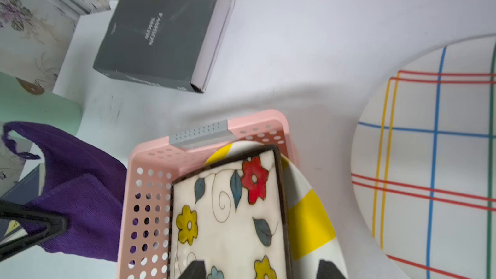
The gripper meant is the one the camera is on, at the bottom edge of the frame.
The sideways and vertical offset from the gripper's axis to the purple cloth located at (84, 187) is 19.4 cm to the left and 5.0 cm down.
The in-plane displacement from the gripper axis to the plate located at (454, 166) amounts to 19.7 cm to the right and 2.1 cm down.
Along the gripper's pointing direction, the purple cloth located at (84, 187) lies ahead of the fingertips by 12.9 cm.
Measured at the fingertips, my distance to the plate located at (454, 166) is 23.5 cm.
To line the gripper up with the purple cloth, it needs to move 19.4 cm to the left.
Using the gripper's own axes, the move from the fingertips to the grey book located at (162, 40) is 17.4 cm to the left, 8.5 cm up and 35.5 cm forward.
